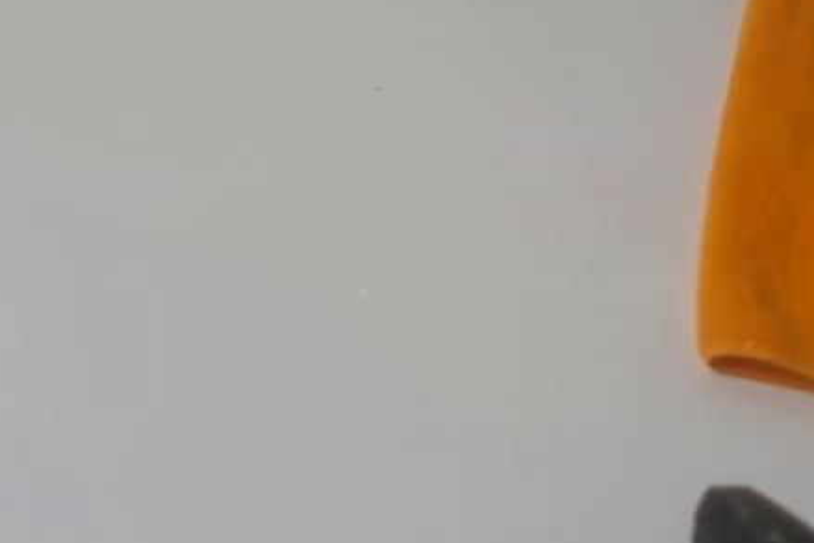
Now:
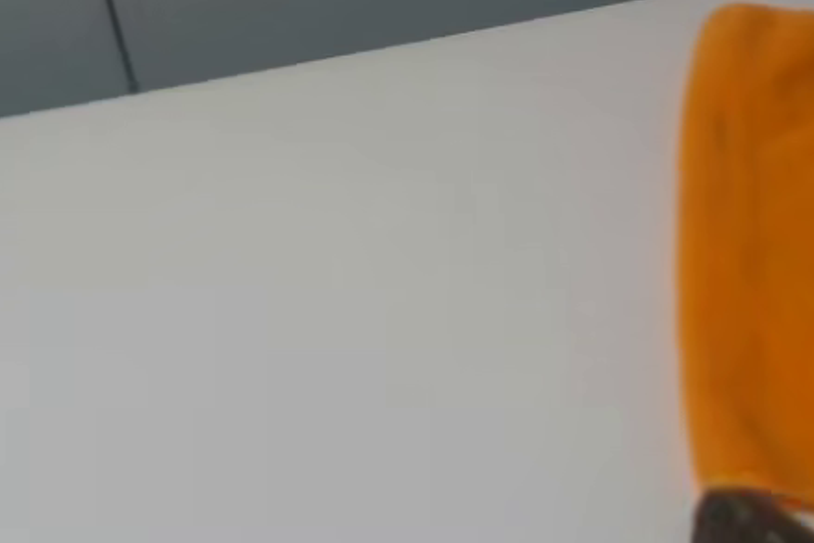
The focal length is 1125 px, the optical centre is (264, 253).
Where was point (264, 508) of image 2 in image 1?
[256, 321]
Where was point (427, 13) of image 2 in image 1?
out of view
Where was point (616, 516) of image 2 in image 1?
[613, 371]
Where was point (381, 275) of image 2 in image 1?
[407, 106]
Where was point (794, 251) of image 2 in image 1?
out of view
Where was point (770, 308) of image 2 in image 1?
[808, 183]
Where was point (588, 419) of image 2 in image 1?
[600, 274]
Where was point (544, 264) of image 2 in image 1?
[578, 114]
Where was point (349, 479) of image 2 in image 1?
[347, 303]
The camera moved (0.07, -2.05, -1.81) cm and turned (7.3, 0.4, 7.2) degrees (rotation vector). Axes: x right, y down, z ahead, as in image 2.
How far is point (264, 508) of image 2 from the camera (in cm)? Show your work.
Match in image 1: (256, 321)
Lens distortion: small
Without the rotation = (256, 321) rotated by (-7.3, -0.4, -7.2) degrees = (266, 467)
Parallax in y = 467 - 508 = -41 px
Pixels from centre = 467 - 253 = 214 px
Depth = (focal length · move down - pixels from centre · move ahead) / parallax = (1125 · (-2.05) - 214 · (-1.81)) / (-41) = (-2306.25 - (-387.34)) / (-41) = -1918.91 / (-41) = 46.8 cm
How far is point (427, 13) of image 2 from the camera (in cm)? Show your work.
Match in image 1: out of view, so can't triangulate
Estimated depth ≈ 84.4 cm
